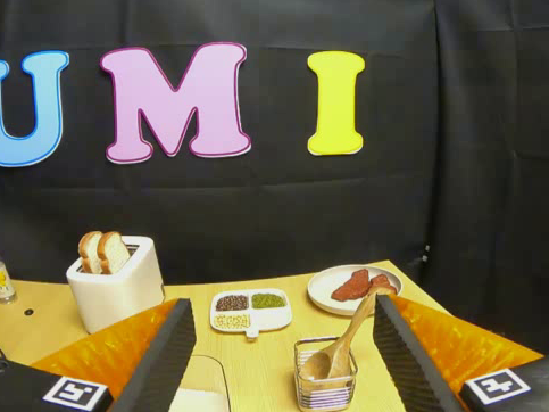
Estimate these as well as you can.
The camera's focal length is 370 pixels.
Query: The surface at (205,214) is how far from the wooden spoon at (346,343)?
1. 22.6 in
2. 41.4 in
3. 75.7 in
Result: 1. 22.6 in
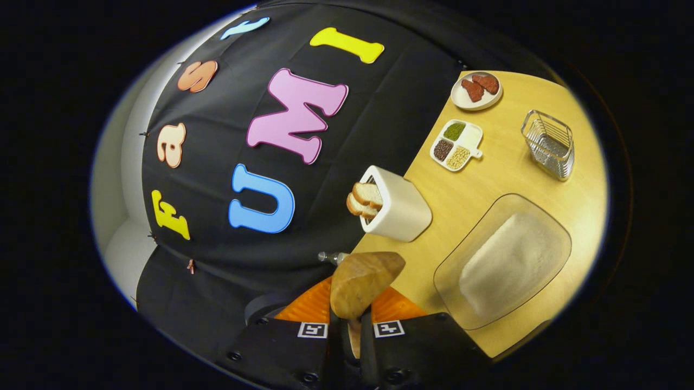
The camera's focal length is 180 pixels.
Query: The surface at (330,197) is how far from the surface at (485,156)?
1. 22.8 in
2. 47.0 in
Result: 1. 22.8 in
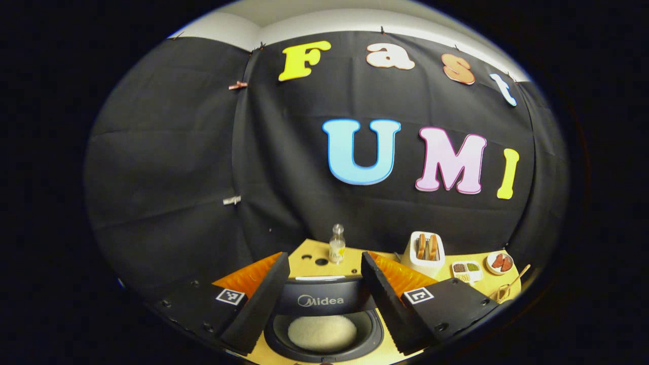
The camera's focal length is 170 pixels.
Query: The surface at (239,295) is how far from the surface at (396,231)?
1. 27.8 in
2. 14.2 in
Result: 1. 27.8 in
